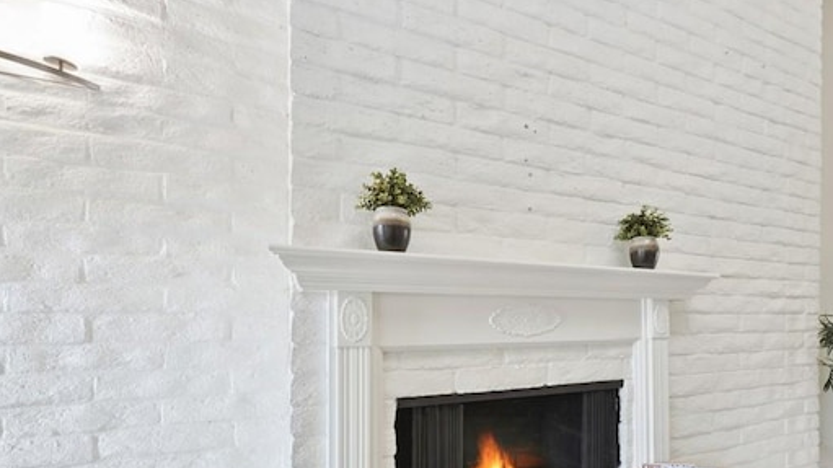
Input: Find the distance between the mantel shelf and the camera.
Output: 1.7 m
